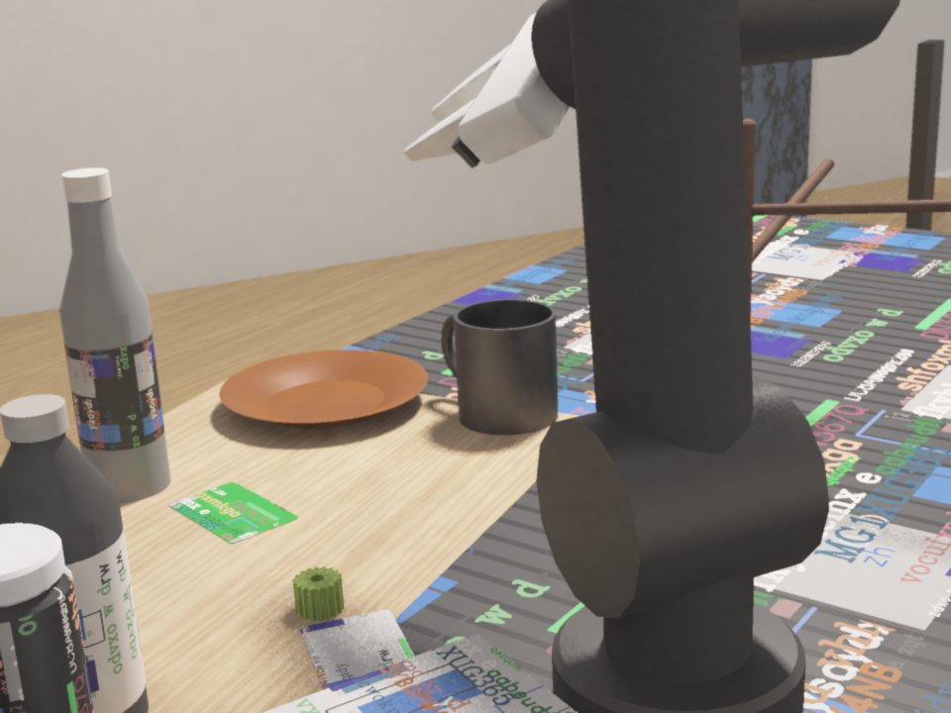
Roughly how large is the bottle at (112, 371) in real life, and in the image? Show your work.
True size ≈ 23.5 cm
Edge pixels: (85, 168), (130, 501)
Apparent size = √((130 - 85)² + (501 - 168)²) = 336 px
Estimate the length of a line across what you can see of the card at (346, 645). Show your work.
True size ≈ 5.4 cm
Edge pixels: (311, 658), (397, 627)
Apparent size = √((397 - 311)² + (658 - 627)²) = 91 px
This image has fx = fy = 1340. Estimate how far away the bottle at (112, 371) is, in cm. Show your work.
Depth = focal length × true size / apparent size = 1340 × 23.5 / 336 = 93.7 cm
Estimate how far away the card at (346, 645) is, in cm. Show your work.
Depth = focal length × true size / apparent size = 1340 × 5.4 / 91 = 79.5 cm
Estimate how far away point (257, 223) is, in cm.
406.0
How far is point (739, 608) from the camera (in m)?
0.643
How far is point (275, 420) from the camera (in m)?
1.033
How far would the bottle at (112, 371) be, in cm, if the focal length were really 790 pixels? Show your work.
Depth = focal length × true size / apparent size = 790 × 23.5 / 336 = 55.3 cm
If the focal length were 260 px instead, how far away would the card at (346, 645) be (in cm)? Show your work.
Depth = focal length × true size / apparent size = 260 × 5.4 / 91 = 15.4 cm
